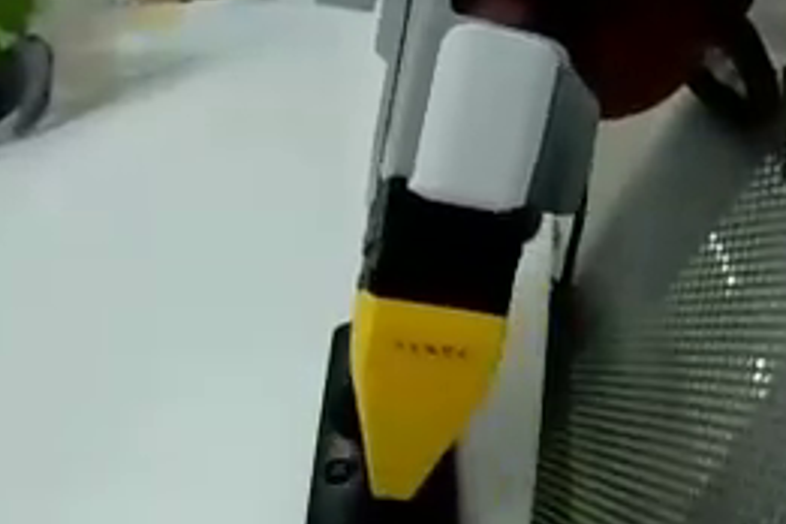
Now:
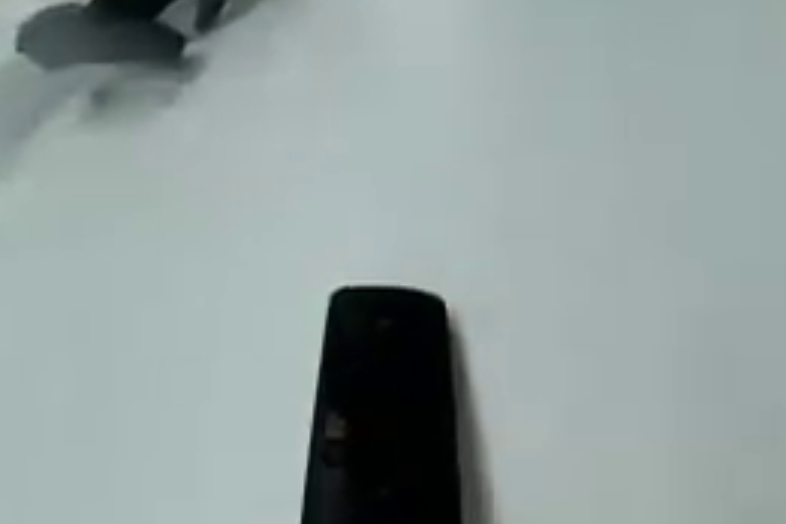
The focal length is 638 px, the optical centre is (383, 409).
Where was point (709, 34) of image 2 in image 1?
[327, 172]
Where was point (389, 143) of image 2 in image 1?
out of view
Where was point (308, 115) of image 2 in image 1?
out of view
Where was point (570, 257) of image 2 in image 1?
out of view
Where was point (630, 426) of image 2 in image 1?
out of view
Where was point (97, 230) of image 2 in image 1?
out of view
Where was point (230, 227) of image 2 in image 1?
out of view
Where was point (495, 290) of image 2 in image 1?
out of view
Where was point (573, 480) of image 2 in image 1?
out of view
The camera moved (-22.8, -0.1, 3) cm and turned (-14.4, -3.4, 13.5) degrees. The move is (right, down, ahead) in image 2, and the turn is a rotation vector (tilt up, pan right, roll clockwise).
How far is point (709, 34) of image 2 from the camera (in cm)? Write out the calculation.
In image 1: (327, 172)
Lens distortion: too large to triangulate
Depth by eye ≈ 26.8 cm
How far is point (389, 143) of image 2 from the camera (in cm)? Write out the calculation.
In image 1: out of view, so can't triangulate
Depth by eye ≈ 25.8 cm
